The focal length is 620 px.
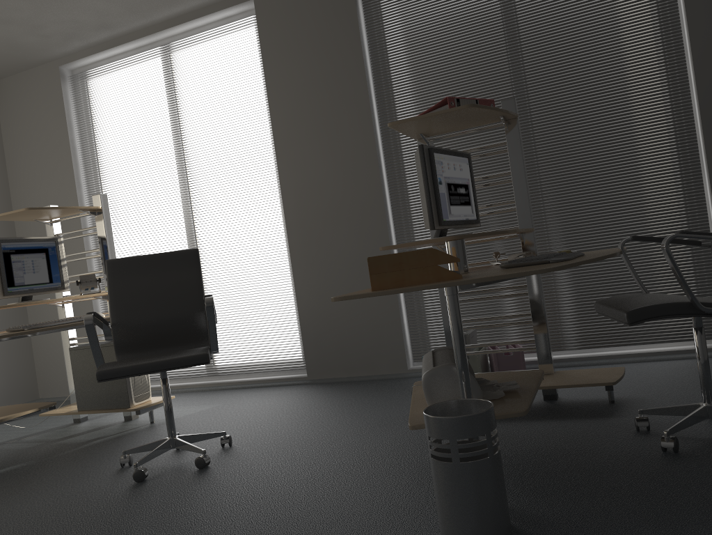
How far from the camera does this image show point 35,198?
560 centimetres

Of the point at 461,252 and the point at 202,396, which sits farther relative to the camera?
the point at 202,396

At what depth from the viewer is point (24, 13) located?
14.8 ft

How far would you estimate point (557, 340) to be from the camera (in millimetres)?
4033

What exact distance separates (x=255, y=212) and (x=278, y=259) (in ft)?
1.56

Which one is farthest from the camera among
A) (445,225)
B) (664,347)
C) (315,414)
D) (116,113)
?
(116,113)

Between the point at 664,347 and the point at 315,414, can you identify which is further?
the point at 664,347

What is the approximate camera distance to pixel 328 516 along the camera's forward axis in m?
2.09

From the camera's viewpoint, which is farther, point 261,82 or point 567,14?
point 261,82

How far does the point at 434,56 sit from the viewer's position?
13.9 feet

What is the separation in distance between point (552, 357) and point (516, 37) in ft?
7.01

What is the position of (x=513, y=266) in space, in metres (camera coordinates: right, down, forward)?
(0.60, 0.00, 2.35)

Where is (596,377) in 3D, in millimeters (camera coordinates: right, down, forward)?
(1142, 525, 2935)

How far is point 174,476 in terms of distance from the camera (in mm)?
2785

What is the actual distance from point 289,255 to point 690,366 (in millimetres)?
2770

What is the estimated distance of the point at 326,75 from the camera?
4.46 meters

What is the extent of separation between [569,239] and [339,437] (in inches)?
78.6

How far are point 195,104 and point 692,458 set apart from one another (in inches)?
168

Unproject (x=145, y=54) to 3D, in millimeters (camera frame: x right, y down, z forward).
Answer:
(-1759, -1779, 5164)

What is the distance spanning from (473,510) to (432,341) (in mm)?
2640

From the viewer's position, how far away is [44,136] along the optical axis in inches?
217

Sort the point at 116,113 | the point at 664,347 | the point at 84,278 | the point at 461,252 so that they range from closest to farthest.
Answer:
the point at 461,252 < the point at 664,347 < the point at 84,278 < the point at 116,113

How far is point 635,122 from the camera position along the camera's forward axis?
12.4 ft
